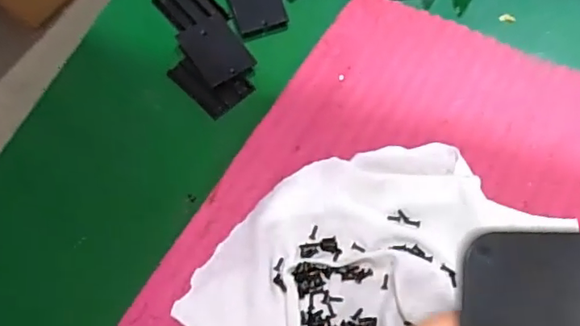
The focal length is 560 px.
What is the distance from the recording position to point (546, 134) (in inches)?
13.07

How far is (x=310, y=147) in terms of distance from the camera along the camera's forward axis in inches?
13.63

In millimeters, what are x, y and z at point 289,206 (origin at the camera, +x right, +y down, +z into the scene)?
(1, 26, 323)

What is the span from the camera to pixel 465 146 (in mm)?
335

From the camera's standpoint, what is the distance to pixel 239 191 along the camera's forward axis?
1.116 feet

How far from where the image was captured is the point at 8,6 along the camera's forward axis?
4.794 ft

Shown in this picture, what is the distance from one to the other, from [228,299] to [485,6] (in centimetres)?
27.2

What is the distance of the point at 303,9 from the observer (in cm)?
41.7

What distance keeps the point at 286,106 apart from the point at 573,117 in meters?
0.18

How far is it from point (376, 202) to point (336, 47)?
0.403 feet

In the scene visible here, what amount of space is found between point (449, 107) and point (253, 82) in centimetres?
13.3

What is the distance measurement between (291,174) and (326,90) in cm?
6.7

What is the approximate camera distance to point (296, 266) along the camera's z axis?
30.4 centimetres

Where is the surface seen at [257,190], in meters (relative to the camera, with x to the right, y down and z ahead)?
(-0.018, 0.017, 0.339)

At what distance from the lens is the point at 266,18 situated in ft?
1.34

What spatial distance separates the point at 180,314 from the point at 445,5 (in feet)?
0.91

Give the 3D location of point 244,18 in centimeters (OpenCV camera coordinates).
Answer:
(-3.0, -10.2, 41.1)

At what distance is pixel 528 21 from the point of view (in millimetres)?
386
